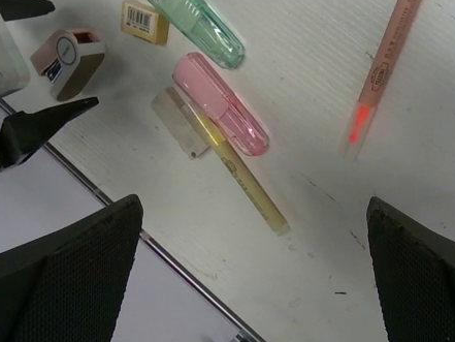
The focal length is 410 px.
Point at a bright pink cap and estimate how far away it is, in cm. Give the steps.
Location: (195, 75)
Edges: (180, 59), (264, 150)
Size in the image = √((264 − 180)² + (150 − 59)²) = 124 px
Physical size ≈ 8.6 cm
Depth = focal length × physical size / size in the image = 410 × 8.6 / 124 = 28.4 cm
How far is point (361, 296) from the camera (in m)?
0.298
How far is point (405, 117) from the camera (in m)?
0.241
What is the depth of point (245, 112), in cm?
28.1
